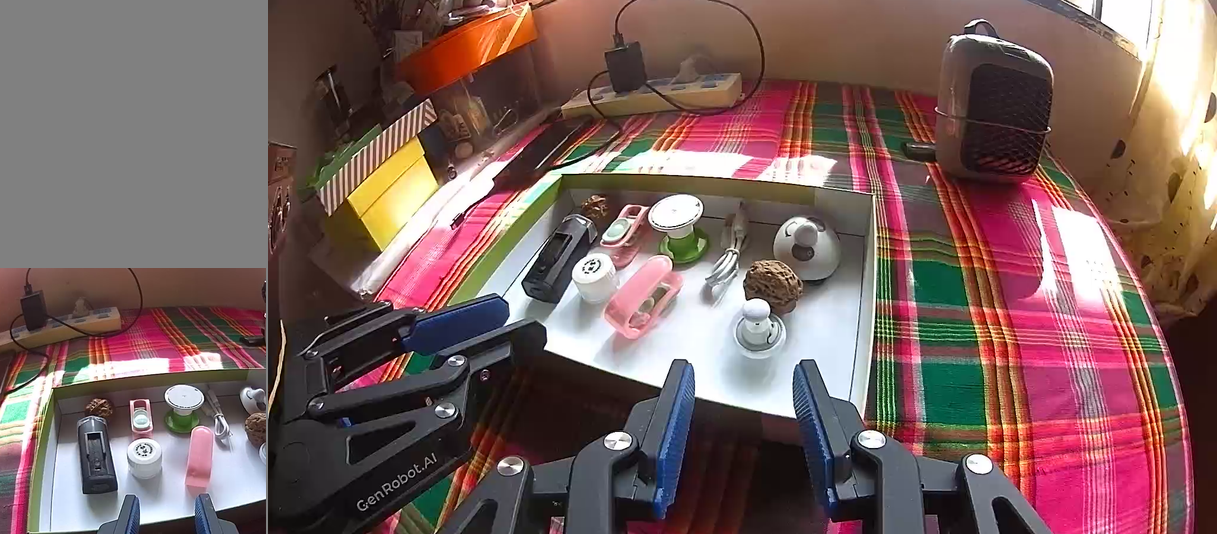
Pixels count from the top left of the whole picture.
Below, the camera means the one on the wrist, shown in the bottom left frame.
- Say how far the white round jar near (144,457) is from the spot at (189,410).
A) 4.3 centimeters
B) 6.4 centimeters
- B) 6.4 centimeters
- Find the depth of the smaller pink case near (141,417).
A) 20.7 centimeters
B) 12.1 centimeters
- A) 20.7 centimeters
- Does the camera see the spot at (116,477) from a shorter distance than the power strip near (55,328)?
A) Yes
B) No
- A) Yes
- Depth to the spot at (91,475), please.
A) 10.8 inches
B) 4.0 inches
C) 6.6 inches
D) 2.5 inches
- C) 6.6 inches
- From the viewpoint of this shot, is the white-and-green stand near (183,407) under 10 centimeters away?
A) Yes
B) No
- B) No
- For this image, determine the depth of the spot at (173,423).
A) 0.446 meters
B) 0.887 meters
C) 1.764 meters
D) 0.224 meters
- D) 0.224 meters
